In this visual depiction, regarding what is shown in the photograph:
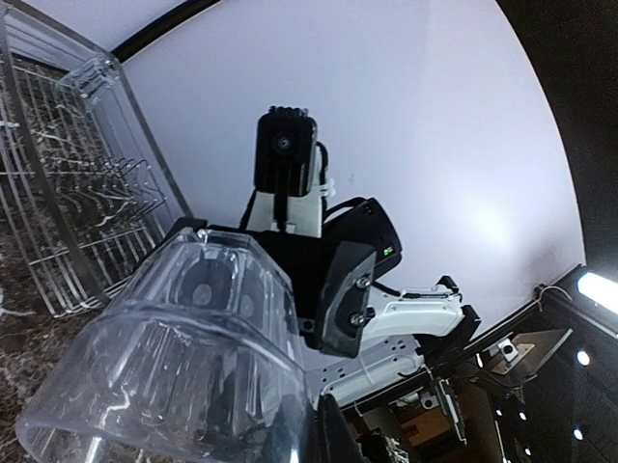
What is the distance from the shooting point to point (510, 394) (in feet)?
1.806

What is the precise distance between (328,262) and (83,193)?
0.433 m

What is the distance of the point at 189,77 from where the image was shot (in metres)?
0.622

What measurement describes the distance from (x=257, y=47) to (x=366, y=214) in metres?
0.517

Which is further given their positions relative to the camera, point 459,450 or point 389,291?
point 459,450

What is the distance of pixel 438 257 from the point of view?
700 millimetres

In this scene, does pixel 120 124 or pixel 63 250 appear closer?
pixel 63 250

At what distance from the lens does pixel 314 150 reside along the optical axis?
19.9 cm

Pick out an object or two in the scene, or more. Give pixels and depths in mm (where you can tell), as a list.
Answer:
- rack (88, 203): 438 mm
- tumbler (175, 358)

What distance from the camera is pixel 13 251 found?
0.263m

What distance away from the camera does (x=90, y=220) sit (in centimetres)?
42.6

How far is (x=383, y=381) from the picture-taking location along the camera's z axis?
483 millimetres

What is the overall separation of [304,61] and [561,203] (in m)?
0.721

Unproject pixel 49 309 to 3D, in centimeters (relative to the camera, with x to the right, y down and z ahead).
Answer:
(-27.4, 8.3, 28.3)

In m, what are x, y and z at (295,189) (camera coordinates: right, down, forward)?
(-0.003, -0.027, 0.204)

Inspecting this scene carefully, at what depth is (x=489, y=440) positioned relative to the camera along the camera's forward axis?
4348 mm

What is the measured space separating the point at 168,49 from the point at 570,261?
114.1 centimetres

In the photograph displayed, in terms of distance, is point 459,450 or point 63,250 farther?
point 459,450
